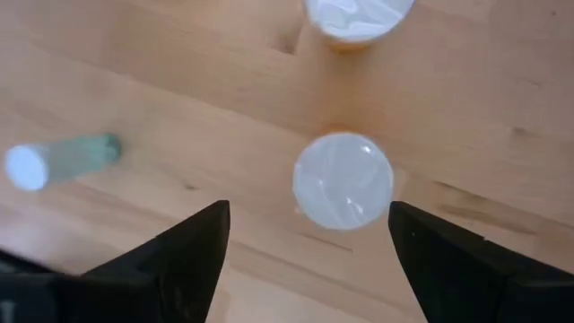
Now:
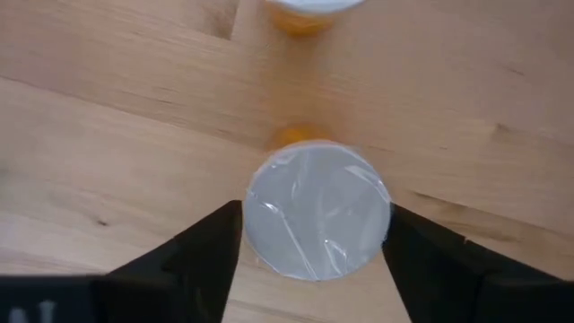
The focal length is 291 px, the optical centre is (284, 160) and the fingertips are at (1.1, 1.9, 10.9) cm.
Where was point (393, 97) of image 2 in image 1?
[423, 102]
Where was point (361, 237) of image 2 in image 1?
[373, 201]
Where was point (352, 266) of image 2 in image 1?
[367, 219]
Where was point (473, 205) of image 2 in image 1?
[491, 197]
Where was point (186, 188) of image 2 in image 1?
[253, 165]
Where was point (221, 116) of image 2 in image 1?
[285, 112]
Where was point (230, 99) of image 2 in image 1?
[293, 99]
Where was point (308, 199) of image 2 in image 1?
[336, 172]
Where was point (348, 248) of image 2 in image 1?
[364, 207]
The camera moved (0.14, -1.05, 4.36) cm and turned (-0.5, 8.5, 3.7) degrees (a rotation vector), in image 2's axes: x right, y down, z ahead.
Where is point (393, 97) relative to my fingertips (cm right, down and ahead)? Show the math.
In image 1: (423, 102)
Lens distortion: small
Corrected for the turn = (423, 102) rotated by (0.5, -8.5, -3.7) degrees = (370, 96)
Shift in x = 370 - 393 = -23 px
Pixels from centre = 370 - 284 = 86 px
Depth = (focal length · move right - pixels from centre · move ahead) / shift = (291 · 0.14 - 86 · 4.36) / (-23) = (40.74 - 374.96) / (-23) = -334.22 / (-23) = 14.5 cm
Right of the camera = (x - centre x) · depth / focal length = (393 - 284) · 14.5 / 291 = 5.4 cm
Down from the camera = (y - centre y) · depth / focal length = (97 - 160) · 14.5 / 291 = -3.1 cm
From the fingertips = (right, down, depth) - fingertips = (5.4, -3.1, 14.5) - (1.1, 1.9, 10.9) = (4.3, -5.0, 3.6) cm
Would closing now pinch that exact spot? no
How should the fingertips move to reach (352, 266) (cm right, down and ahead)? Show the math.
In image 1: (367, 219)
Lens distortion: small
Corrected for the turn = (367, 219) rotated by (0.5, -8.5, -3.7) degrees = (325, 211)
Shift in y = 211 - 266 = -55 px
Pixels from centre = 211 - 160 = 51 px
Depth = (focal length · move down - pixels from centre · move ahead) / shift = (291 · (-1.05) - 51 · 4.36) / (-55) = (-305.55 - 222.36) / (-55) = -527.91 / (-55) = 9.6 cm
Right of the camera = (x - centre x) · depth / focal length = (352 - 284) · 9.6 / 291 = 2.2 cm
Down from the camera = (y - centre y) · depth / focal length = (266 - 160) · 9.6 / 291 = 3.5 cm
From the fingertips = (right, down, depth) - fingertips = (2.2, 3.5, 9.6) - (1.1, 1.9, 10.9) = (1.1, 1.6, -1.3) cm
Would closing now pinch that exact spot? maybe
